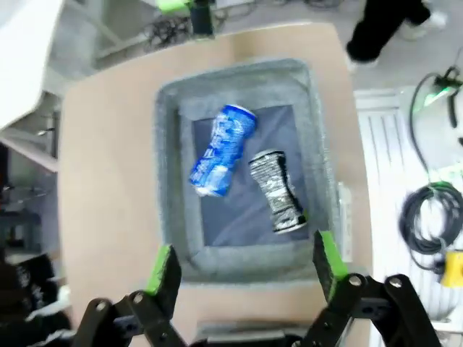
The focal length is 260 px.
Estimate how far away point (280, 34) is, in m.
0.407
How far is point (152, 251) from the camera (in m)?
0.423
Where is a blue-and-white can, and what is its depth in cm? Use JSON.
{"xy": [221, 150], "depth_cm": 35.8}
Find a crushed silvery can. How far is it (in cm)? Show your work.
Location: (277, 191)
Opposite edges: (263, 151), (290, 231)
Apparent span = √((290 − 263)² + (231 − 151)²) = 84 px
Actual span ≈ 11.0 cm
Depth = focal length × actual span ÷ apparent span = 260 × 11.0 ÷ 84 = 34.0 cm
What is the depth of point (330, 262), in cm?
11.2
